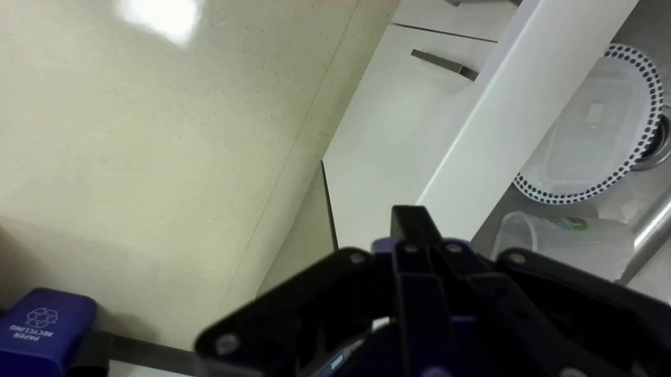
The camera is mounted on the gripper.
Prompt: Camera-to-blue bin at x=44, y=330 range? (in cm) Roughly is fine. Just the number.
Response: 134

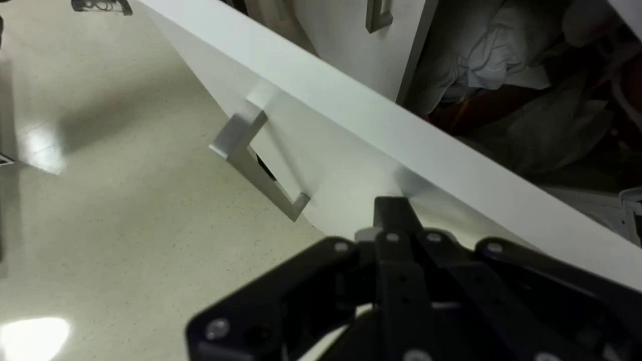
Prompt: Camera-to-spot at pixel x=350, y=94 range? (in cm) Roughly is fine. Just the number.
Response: 14

